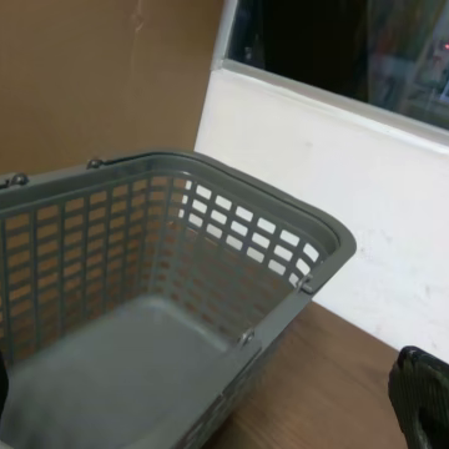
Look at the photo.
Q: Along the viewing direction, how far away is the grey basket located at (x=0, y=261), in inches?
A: 16.4 in.
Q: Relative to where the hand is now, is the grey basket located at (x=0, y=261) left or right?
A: Left.
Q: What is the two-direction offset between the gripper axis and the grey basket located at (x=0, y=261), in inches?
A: Left 8.0 in, down 5.7 in.
